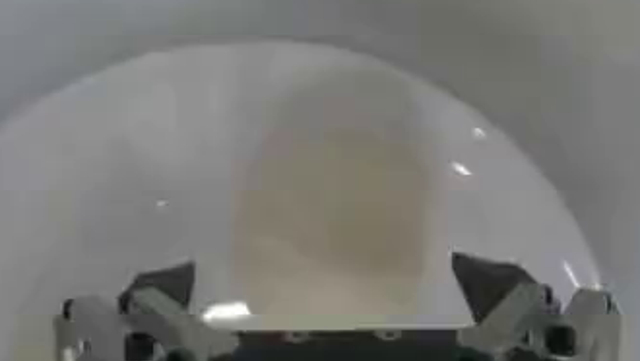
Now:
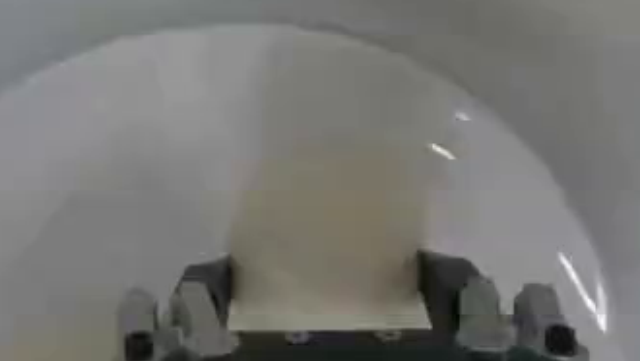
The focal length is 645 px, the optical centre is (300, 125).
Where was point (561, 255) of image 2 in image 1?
[564, 262]
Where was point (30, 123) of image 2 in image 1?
[50, 139]
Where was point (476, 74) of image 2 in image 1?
[478, 89]
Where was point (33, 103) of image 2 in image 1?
[54, 121]
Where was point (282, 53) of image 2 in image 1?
[293, 70]
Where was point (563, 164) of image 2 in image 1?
[562, 175]
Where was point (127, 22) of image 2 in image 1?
[142, 40]
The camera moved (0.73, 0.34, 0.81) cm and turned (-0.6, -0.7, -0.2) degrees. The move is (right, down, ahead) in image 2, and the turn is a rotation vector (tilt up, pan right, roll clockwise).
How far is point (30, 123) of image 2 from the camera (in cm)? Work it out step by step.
Match in image 1: (50, 139)
Lens distortion: small
Corrected for the turn = (50, 139) rotated by (0.6, 0.7, 0.2) degrees = (59, 131)
Parallax in x = 59 - 30 = 29 px
Pixels from centre = 59 - 300 = -241 px
Depth = (focal length * move right - pixels from centre * move ahead) / parallax = (645 * 0.73 - (-241) * 0.81) / 29 = (470.85 - (-195.21)) / 29 = 666.06 / 29 = 23.0 cm
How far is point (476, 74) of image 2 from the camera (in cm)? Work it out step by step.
Match in image 1: (478, 89)
Lens distortion: small
Corrected for the turn = (478, 89) rotated by (0.6, 0.7, 0.2) degrees = (487, 83)
Parallax in x = 487 - 476 = 11 px
Pixels from centre = 487 - 300 = 187 px
Depth = (focal length * move right - pixels from centre * move ahead) / parallax = (645 * 0.73 - 187 * 0.81) / 11 = (470.85 - 151.47) / 11 = 319.38 / 11 = 29.0 cm
